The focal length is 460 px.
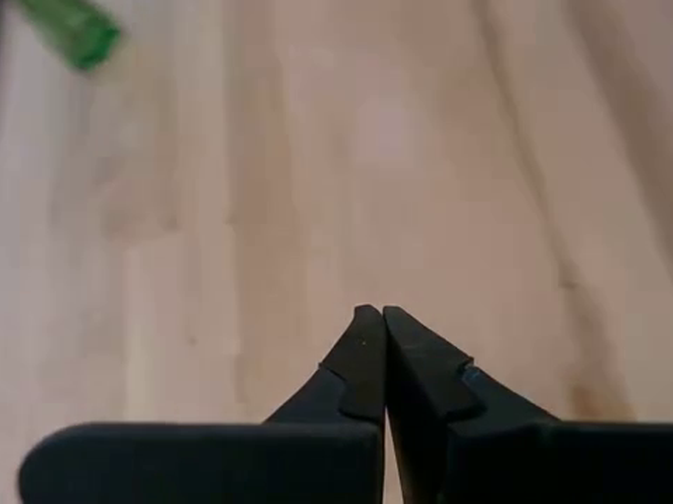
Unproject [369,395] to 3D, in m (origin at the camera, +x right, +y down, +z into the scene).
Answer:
(0.005, 0.021, 0.065)

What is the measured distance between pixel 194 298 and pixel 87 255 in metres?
0.118

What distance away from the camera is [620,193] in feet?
0.756

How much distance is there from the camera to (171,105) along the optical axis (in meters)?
0.377

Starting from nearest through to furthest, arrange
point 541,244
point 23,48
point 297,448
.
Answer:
point 297,448 < point 541,244 < point 23,48

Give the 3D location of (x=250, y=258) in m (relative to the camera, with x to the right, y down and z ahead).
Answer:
(-0.058, 0.004, 0.304)

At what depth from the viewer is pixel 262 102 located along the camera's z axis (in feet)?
1.114

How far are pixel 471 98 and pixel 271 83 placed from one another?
15.1 cm

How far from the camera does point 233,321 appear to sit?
29.4 cm

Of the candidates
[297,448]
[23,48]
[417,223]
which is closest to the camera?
[297,448]

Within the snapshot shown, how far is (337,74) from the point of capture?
1.053 feet

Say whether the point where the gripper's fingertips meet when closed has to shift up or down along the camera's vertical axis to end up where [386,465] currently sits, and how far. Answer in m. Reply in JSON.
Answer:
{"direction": "down", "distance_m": 0.091}

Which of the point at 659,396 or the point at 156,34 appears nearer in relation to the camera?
the point at 659,396

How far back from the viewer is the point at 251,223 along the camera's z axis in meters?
0.312

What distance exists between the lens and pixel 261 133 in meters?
0.331

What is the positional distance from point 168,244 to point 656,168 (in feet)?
1.005

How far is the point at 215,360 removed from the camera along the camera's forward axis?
0.953 ft

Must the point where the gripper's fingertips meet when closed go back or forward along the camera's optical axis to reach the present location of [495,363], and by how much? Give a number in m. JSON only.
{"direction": "forward", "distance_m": 0.120}

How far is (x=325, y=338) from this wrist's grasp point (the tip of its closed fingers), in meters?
0.162

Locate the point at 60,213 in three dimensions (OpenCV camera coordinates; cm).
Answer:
(-23.7, -3.3, 38.9)

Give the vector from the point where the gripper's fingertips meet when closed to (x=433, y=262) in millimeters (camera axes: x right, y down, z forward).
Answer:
(45, -14, 147)

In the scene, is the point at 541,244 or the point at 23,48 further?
the point at 23,48

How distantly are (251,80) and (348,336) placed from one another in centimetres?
31.1

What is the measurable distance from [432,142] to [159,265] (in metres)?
0.210

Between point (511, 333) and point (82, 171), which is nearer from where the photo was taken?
point (511, 333)

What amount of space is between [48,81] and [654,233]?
532 mm

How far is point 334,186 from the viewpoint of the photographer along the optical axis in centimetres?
29.5
